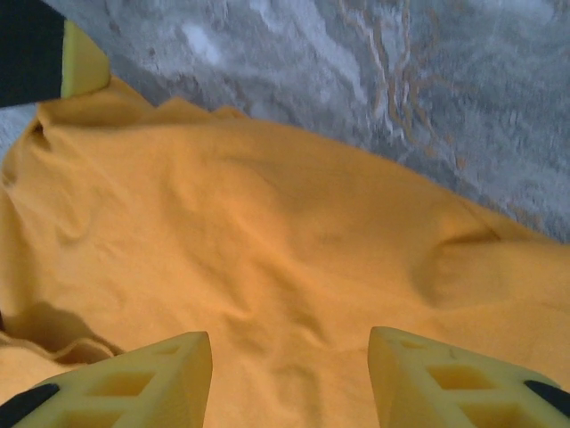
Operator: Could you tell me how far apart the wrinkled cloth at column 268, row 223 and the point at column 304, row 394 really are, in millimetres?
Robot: 95mm
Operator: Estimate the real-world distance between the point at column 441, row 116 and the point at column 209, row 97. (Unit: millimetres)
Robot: 124mm
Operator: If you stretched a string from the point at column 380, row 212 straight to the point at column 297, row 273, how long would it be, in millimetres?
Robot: 47mm
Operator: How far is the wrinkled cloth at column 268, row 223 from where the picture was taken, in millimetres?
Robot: 157mm
